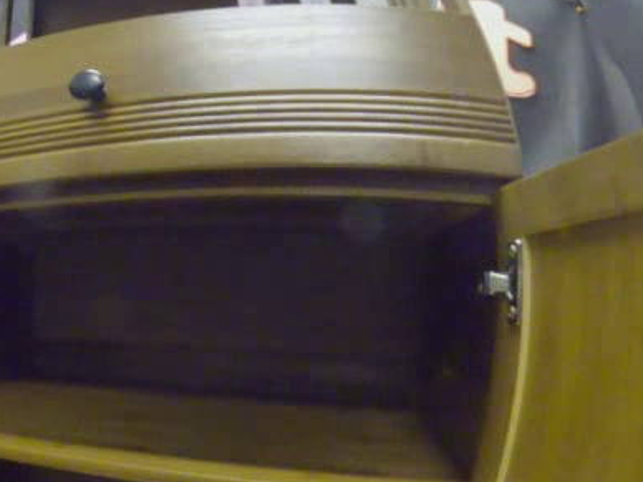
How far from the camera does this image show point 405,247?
0.664 metres

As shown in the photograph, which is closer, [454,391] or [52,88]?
[52,88]

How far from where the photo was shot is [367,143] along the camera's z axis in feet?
1.134

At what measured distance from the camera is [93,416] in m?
0.449

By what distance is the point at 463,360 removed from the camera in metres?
0.422

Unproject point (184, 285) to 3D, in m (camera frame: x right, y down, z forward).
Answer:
(-0.172, 0.064, 0.651)

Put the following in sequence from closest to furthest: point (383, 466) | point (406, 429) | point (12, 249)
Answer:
1. point (383, 466)
2. point (406, 429)
3. point (12, 249)

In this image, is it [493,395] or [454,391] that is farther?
[454,391]

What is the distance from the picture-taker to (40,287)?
64.4 centimetres

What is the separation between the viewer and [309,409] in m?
0.568

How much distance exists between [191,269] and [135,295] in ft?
0.275

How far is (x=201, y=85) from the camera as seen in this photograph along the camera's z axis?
1.175 ft

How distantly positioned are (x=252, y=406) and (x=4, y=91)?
43.6 cm

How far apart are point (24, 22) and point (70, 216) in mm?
659

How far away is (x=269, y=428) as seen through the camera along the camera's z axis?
1.562 ft

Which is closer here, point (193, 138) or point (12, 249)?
point (193, 138)

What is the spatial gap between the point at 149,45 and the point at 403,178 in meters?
0.207

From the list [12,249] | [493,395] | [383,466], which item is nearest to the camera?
[493,395]

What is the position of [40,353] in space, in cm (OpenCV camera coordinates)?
(-37.5, 16.7, 62.7)

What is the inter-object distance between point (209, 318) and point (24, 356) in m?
0.268

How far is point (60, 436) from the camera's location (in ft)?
1.196

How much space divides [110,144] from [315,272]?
0.360m

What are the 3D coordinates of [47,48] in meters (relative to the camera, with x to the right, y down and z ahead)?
(-0.192, -0.188, 0.368)
